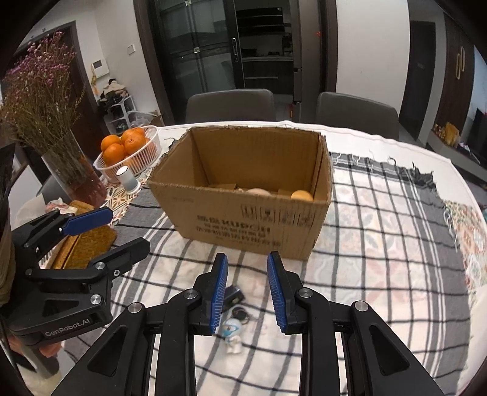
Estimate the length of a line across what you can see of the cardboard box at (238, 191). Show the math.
Physical span ≈ 19.8 cm
Opposite edges: (230, 247), (249, 127)
Span in pixels = sqrt((249 - 230)^2 + (247 - 127)^2) = 121 px
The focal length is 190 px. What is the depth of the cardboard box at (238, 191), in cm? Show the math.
Depth = focal length * physical span / span in pixels = 190 * 19.8 / 121 = 31.1 cm
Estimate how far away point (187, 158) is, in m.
0.315
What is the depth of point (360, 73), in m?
0.887
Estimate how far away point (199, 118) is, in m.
0.690
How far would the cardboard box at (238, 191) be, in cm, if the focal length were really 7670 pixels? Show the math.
Depth = focal length * physical span / span in pixels = 7670 * 19.8 / 121 = 1255.1 cm
